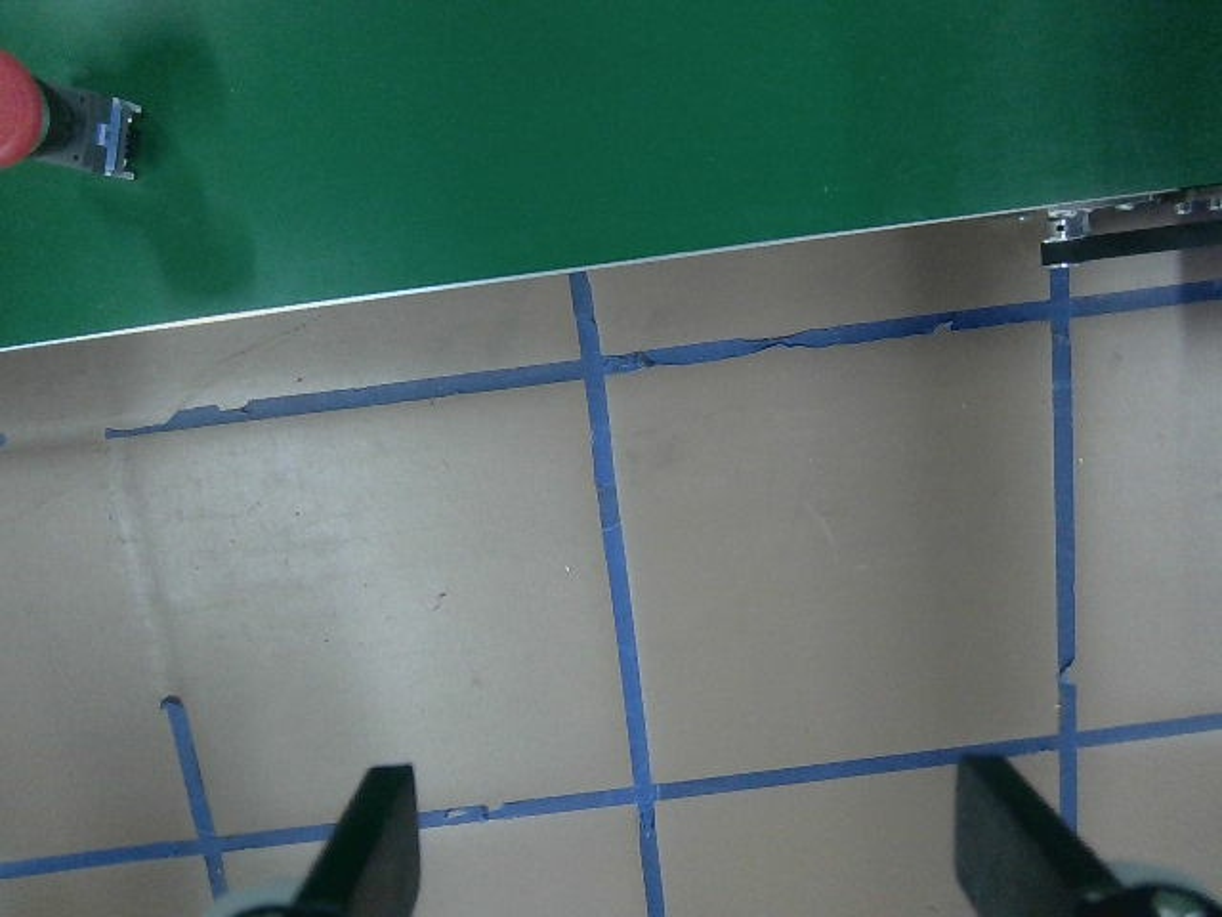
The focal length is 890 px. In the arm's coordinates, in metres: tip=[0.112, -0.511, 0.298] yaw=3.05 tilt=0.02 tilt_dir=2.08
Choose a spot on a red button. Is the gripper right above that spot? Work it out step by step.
Red button: at (20, 90)
Going straight down, the gripper lands at: (631, 493)
Error right in the picture ~ -0.203 m
Error up in the picture ~ 0.167 m
Picture right, in the arm's axes = (cos(yaw), sin(yaw)) = (cos(3.05), sin(3.05)) = (-0.996, 0.091)
Picture up, in the arm's axes = (-sin(yaw), cos(yaw)) = (-0.091, -0.996)
Move = error right * picture right + error up * picture up = -0.203 * (-0.996, 0.091) + 0.167 * (-0.091, -0.996) = (0.187, -0.185) m
New position = tip + move = (0.112, -0.511) + (0.187, -0.185) = (0.299, -0.696) m
Length of the move = sqrt(0.187**2 + (-0.185)**2) = 0.263 m
Lined up (within 0.02 m)? 0.263 >= 0.02, so no
